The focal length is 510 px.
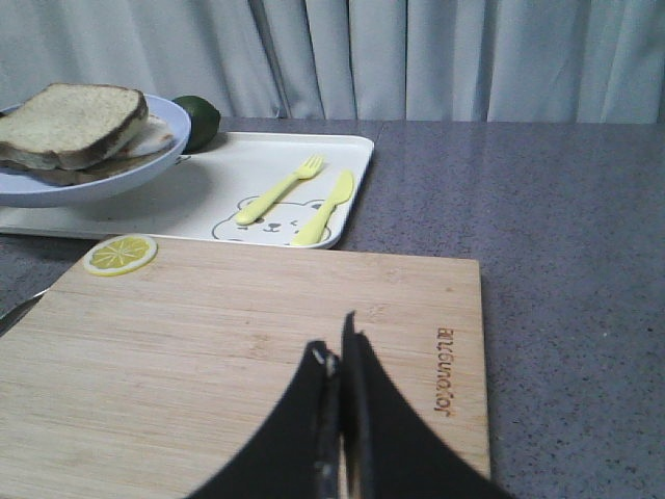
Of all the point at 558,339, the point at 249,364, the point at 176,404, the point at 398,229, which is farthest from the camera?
the point at 398,229

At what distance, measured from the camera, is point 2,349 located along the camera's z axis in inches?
13.58

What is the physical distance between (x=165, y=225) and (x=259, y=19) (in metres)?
0.352

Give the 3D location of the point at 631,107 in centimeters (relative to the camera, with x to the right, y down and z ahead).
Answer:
(37.4, -16.7, 65.2)

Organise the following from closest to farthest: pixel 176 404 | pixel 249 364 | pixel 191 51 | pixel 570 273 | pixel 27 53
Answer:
pixel 176 404 → pixel 249 364 → pixel 570 273 → pixel 191 51 → pixel 27 53

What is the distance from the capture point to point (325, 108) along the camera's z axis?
0.752 m

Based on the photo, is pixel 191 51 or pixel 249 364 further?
pixel 191 51

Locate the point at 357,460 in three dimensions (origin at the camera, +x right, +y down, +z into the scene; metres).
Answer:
(0.003, 0.032, 0.075)

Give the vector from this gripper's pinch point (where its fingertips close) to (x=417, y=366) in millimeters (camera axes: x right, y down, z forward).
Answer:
(48, 46, 194)

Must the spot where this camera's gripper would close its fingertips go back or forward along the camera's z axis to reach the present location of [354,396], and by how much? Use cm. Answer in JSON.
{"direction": "back", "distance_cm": 3.0}

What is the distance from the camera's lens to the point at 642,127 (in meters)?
0.653

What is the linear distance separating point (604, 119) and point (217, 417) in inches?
24.38

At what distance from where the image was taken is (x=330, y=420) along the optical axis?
83 millimetres

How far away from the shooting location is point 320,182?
0.565 meters

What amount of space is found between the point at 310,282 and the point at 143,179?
193 mm

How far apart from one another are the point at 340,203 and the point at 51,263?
271 millimetres

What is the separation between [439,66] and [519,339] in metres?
0.451

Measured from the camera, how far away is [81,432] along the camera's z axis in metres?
0.285

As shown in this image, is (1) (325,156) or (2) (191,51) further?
(2) (191,51)

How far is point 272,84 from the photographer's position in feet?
2.422

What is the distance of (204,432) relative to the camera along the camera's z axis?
28.1 centimetres

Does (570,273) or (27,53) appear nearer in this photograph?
(570,273)

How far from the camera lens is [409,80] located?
0.701 meters

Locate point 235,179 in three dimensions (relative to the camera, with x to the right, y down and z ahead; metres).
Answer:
(-0.116, -0.068, 0.584)

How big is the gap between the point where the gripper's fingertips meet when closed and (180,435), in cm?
20.0

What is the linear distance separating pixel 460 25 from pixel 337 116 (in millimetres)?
208

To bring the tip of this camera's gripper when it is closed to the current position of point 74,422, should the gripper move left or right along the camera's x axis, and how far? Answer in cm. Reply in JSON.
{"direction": "left", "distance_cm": 15.0}
